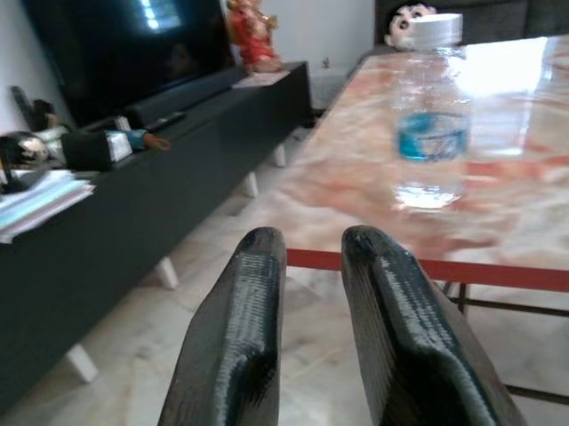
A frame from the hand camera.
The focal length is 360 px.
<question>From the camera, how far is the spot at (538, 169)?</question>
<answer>33.3 centimetres or so.</answer>
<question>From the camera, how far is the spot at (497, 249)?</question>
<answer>25.0 centimetres or so.</answer>
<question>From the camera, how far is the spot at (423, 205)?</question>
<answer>30.0 centimetres or so.</answer>
